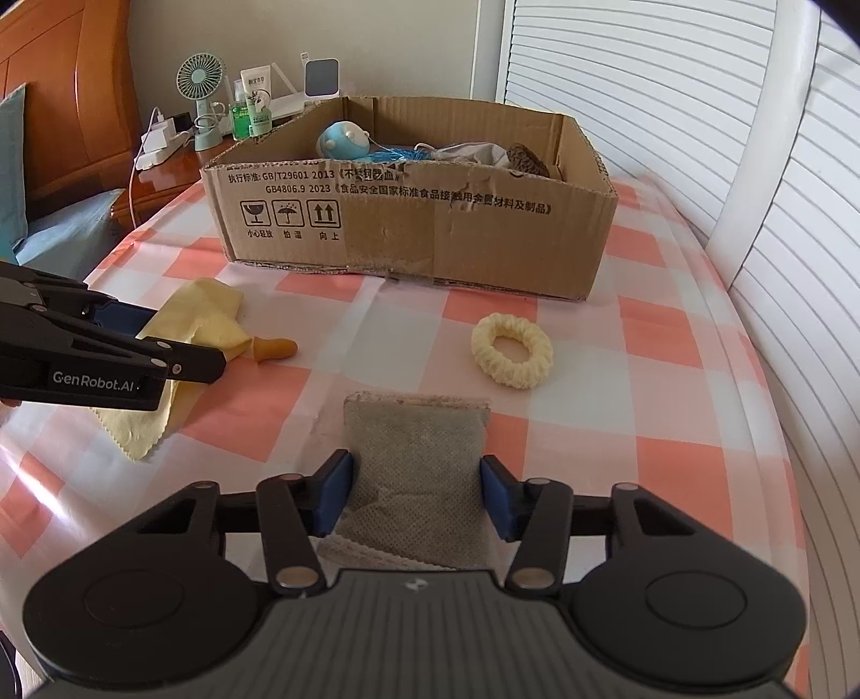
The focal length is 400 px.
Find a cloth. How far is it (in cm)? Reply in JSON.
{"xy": [655, 394], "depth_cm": 19.4}
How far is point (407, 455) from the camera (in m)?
0.136
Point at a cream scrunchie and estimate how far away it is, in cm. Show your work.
Location: (524, 375)
Edges: (471, 337), (552, 363)
Apparent size = sqrt((552 - 471)^2 + (363 - 337)^2) = 85 px
True size: about 4.4 cm
Depth = focal length * true size / apparent size = 400 * 4.4 / 85 = 20.7 cm
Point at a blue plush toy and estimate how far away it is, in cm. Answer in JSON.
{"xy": [344, 139], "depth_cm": 30.4}
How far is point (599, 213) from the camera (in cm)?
18.8
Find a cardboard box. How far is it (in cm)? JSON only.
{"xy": [488, 227], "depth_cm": 21.0}
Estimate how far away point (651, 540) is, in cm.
6.1
